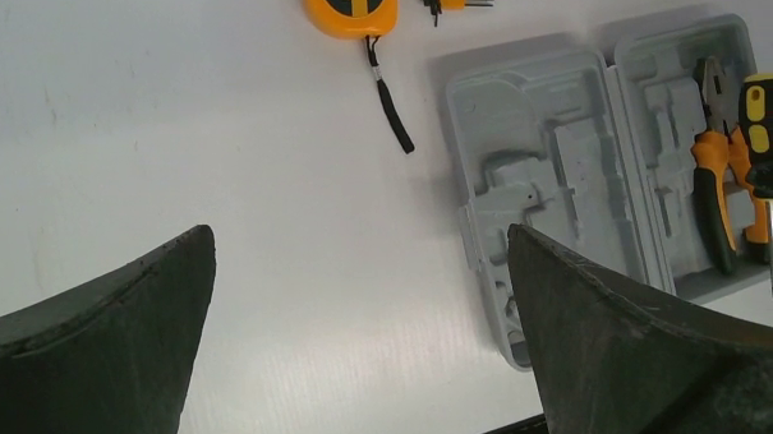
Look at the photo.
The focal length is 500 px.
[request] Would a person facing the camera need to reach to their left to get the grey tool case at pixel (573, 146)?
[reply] yes
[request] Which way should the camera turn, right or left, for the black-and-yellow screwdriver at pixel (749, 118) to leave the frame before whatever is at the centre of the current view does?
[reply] left
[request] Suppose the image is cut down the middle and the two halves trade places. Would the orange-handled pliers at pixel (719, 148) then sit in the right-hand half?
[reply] no
